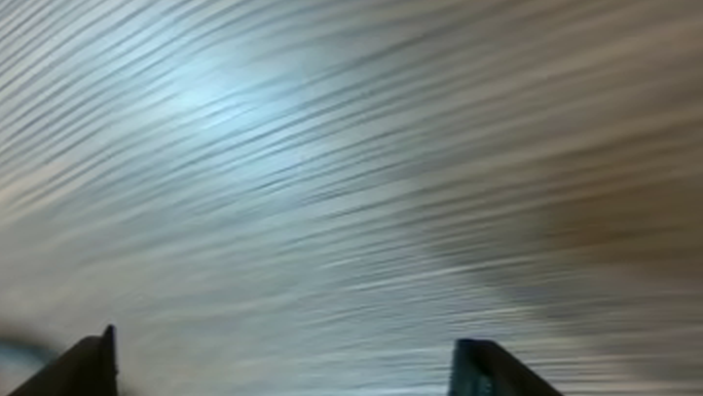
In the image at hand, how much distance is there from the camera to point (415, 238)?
125 millimetres

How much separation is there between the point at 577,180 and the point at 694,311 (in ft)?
0.09

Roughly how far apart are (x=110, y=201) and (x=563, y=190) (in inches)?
4.43

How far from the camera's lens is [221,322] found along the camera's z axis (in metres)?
0.16

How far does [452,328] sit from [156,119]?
0.267 ft

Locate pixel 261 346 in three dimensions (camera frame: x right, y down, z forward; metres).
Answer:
(-0.022, 0.035, 0.152)

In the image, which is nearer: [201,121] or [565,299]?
[565,299]

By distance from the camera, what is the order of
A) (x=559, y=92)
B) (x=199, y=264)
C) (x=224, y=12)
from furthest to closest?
(x=199, y=264), (x=224, y=12), (x=559, y=92)

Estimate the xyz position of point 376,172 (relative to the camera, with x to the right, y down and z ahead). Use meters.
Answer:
(0.005, -0.005, 0.125)

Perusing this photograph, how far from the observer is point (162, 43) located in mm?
140

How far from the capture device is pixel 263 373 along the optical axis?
0.15 meters

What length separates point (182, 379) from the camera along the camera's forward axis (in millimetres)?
169

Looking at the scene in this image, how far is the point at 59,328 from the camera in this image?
0.19 metres

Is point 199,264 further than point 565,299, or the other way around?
point 199,264

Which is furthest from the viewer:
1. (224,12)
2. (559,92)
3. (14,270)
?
(14,270)

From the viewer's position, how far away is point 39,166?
172mm

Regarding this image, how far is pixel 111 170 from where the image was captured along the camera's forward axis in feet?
0.52

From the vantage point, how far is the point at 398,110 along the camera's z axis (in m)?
0.12

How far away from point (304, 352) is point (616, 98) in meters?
0.09

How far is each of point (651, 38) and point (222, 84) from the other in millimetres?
82

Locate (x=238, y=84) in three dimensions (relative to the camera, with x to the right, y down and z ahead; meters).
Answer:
(-0.024, -0.024, 0.133)
